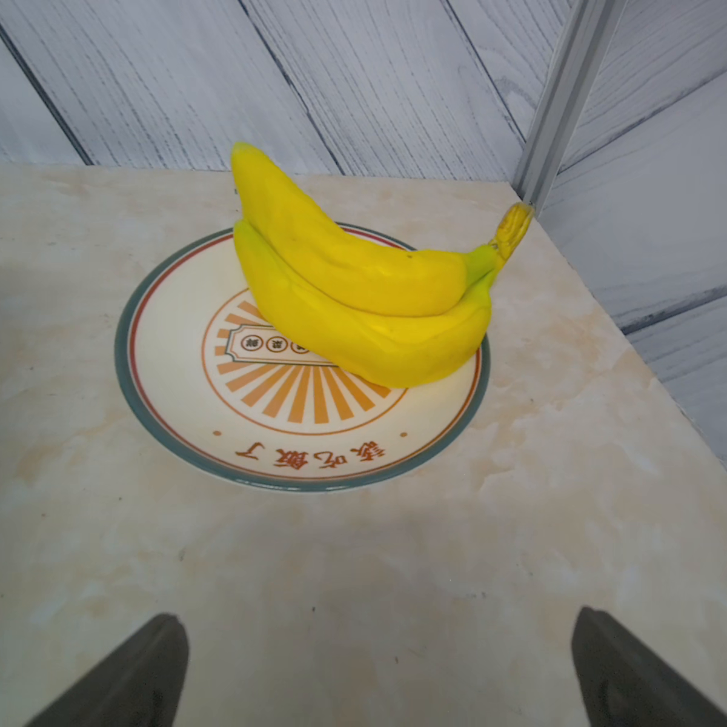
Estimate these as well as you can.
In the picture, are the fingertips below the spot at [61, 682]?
Nope.

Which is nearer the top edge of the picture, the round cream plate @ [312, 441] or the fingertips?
The round cream plate @ [312, 441] is nearer the top of the picture than the fingertips.

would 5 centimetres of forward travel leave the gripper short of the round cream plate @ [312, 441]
Yep.

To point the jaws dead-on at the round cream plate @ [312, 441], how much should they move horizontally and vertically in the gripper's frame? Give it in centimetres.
It's 3.5 centimetres left and 2.2 centimetres down in the gripper's frame.

